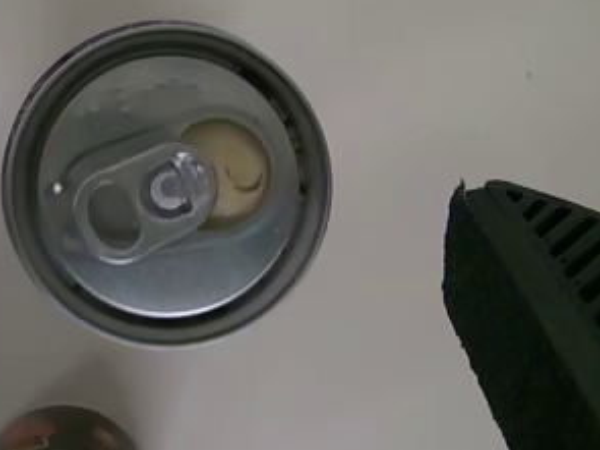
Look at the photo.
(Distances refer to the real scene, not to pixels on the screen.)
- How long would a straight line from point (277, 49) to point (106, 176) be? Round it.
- 17cm
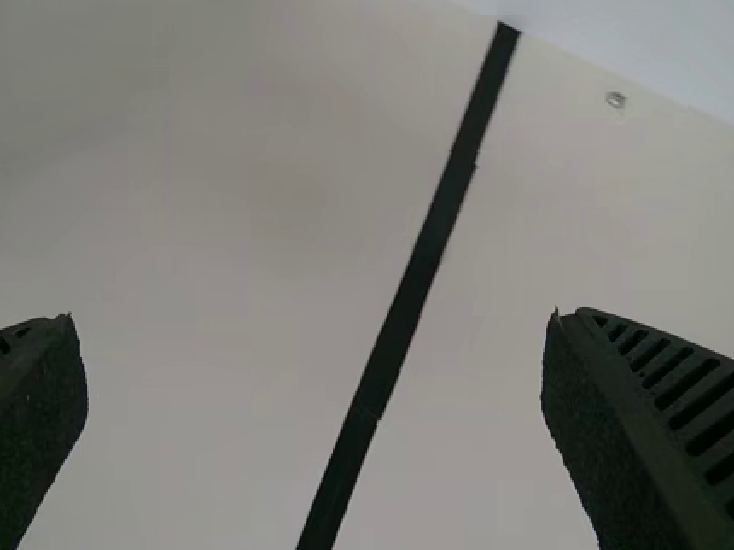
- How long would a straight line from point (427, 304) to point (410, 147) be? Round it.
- 10cm
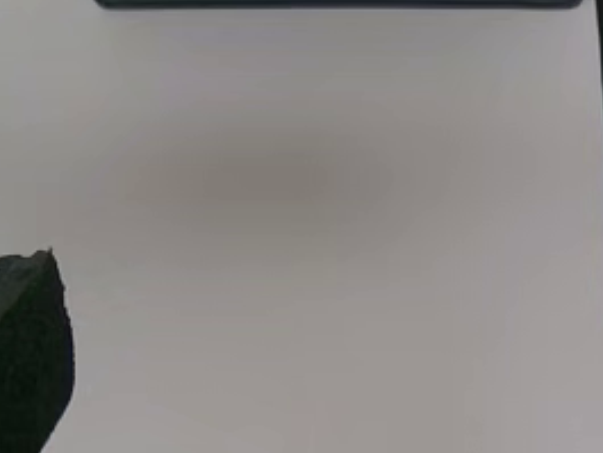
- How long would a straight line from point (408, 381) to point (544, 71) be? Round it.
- 20cm
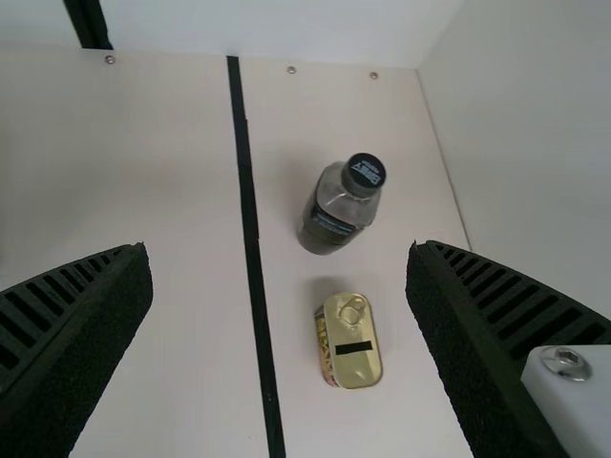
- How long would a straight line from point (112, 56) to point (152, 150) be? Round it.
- 16cm
